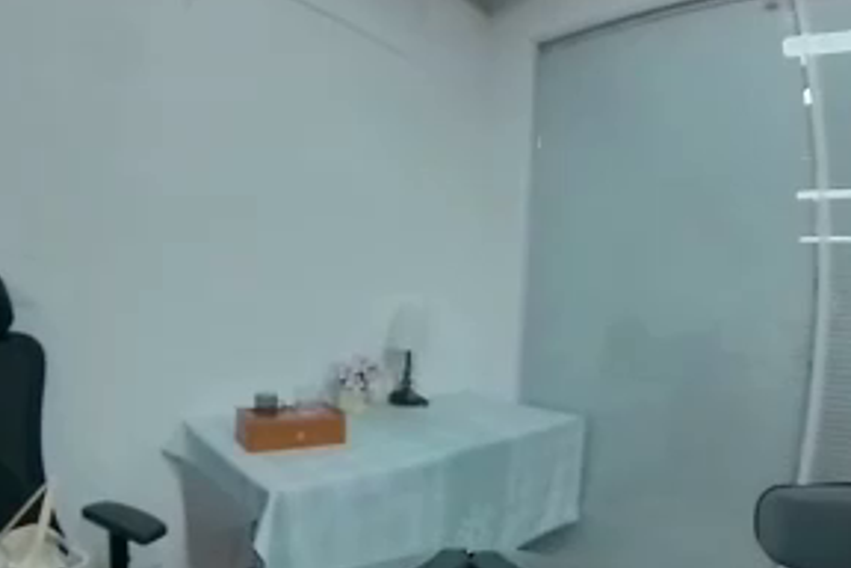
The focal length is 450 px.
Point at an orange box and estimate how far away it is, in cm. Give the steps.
Position in the image: (294, 427)
Edges: (237, 431), (343, 426)
Span in the image = sqrt((343 - 237)^2 + (431 - 426)^2) = 106 px
True span: about 25.2 cm
Distance from the camera = focal length * true span / span in the image = 450 * 25.2 / 106 = 107.0 cm
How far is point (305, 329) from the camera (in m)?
1.41
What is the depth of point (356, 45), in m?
1.44
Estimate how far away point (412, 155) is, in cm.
168.8
